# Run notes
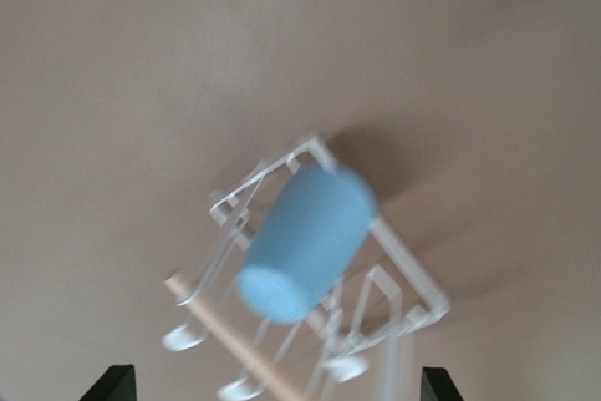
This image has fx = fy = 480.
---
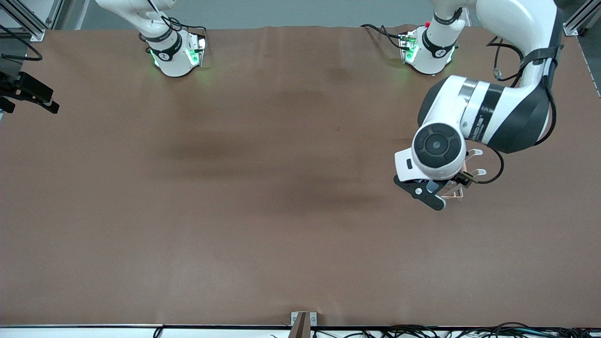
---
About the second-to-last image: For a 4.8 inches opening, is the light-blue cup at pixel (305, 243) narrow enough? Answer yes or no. yes
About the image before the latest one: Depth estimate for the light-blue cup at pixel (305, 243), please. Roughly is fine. roughly 13 inches
